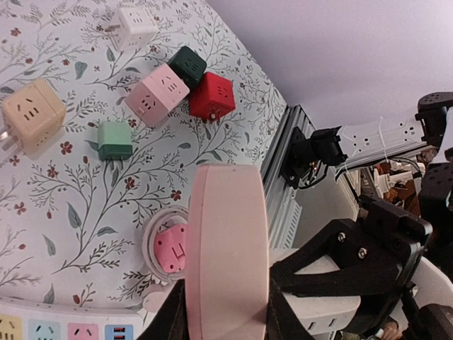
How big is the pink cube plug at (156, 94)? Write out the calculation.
Actual size ≈ 8.1 cm
Edges: (136, 115), (176, 75)
Apparent size = √((176 - 136)² + (115 - 75)²) = 57 px
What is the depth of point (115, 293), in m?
0.25
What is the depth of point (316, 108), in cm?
75.0
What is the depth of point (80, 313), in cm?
18.8
